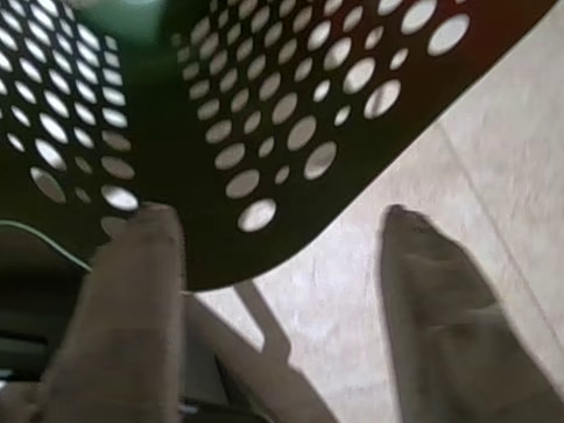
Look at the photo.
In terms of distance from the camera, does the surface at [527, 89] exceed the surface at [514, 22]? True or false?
True.
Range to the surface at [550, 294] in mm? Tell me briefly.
Depth: 742 millimeters.
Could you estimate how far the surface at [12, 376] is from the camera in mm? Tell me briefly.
Estimated at 466 millimeters.
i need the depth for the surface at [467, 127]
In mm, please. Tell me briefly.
Estimated at 661 millimeters.
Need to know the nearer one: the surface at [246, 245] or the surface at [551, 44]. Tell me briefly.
Should be the surface at [246, 245].
